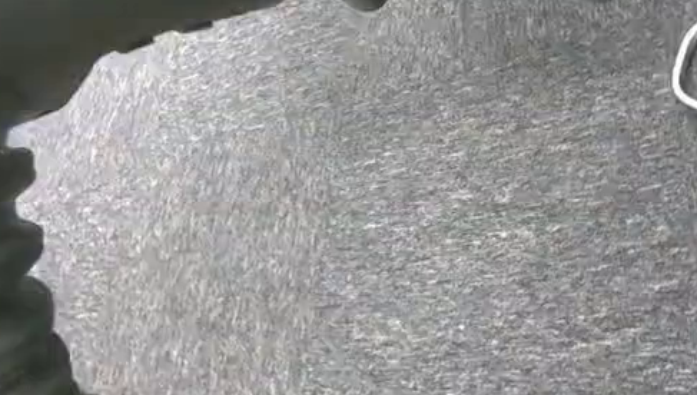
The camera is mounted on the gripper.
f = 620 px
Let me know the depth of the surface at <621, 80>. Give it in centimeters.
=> 60.8 centimeters
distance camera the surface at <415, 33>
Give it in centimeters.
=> 82.4 centimeters
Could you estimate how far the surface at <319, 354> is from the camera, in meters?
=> 0.726 meters
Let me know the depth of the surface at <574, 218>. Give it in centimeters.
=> 58.9 centimeters
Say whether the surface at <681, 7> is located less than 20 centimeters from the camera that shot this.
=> no
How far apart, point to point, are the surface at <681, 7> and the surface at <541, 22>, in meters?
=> 0.163 meters
